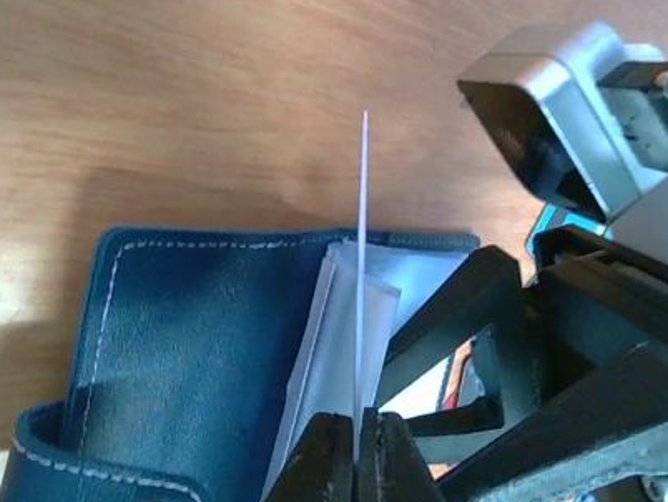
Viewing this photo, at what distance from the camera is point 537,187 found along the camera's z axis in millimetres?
166

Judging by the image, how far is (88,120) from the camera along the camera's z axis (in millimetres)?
138

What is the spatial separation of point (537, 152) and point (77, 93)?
0.11 metres

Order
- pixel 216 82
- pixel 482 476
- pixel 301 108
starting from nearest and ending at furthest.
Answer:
pixel 482 476
pixel 216 82
pixel 301 108

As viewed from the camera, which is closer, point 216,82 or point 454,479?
point 454,479

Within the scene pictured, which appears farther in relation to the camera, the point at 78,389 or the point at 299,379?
the point at 299,379

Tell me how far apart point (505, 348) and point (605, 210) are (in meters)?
0.06

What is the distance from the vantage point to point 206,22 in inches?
5.85

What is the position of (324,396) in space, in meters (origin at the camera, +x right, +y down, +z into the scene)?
(-0.002, 0.038, 0.174)

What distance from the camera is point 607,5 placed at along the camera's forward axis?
26.9cm

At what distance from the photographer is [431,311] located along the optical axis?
0.618 ft

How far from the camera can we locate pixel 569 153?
0.451 ft

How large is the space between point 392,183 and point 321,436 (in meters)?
0.14

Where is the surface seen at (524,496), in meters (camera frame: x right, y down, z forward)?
(0.037, 0.047, 0.126)

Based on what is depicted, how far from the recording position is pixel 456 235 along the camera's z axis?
0.794ft

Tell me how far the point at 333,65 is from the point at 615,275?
94 millimetres

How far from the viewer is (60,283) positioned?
0.477 feet

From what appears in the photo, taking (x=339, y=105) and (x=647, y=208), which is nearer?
(x=647, y=208)

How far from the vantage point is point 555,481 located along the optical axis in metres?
0.12

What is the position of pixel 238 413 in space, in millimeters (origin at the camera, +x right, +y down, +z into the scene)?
(-26, 43, 178)

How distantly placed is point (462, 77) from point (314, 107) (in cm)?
4.2

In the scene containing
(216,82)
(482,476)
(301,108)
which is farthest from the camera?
(301,108)

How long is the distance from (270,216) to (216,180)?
0.02 meters
